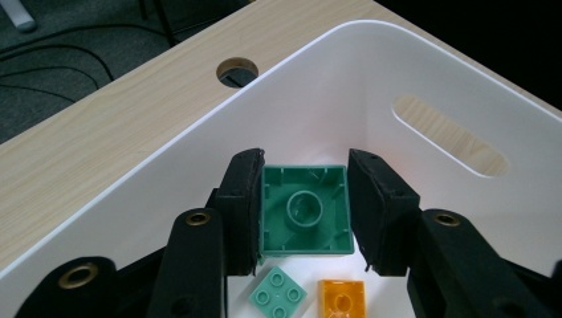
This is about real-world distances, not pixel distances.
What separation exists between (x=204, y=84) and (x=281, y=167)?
0.269 meters

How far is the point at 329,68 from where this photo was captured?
7.48 inches

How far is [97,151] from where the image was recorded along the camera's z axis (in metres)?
0.282

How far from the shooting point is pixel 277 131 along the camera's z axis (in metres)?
0.198

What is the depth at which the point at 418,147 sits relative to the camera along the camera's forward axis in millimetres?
220

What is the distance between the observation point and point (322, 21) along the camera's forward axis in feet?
1.310

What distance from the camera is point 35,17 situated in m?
1.238

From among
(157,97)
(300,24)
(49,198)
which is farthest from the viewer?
(300,24)

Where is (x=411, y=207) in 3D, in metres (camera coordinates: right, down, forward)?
(0.034, 0.012, 0.074)

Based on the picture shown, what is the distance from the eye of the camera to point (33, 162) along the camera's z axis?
0.272 m

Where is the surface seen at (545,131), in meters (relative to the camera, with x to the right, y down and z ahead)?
(0.141, -0.015, 0.153)

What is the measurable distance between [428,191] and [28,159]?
0.367 meters

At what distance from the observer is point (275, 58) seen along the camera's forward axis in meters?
0.360

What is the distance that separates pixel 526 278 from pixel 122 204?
13.4 centimetres

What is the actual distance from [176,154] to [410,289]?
0.104 m

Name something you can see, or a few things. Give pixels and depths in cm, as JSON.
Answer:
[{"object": "light teal brick", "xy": [279, 294], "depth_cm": 21.0}, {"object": "white bin", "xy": [370, 31], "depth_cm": 17.6}, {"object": "green square brick", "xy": [305, 212], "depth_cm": 9.6}, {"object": "orange brick", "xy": [341, 298], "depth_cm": 21.1}]

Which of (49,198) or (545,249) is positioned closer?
(545,249)

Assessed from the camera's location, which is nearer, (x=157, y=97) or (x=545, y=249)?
(x=545, y=249)
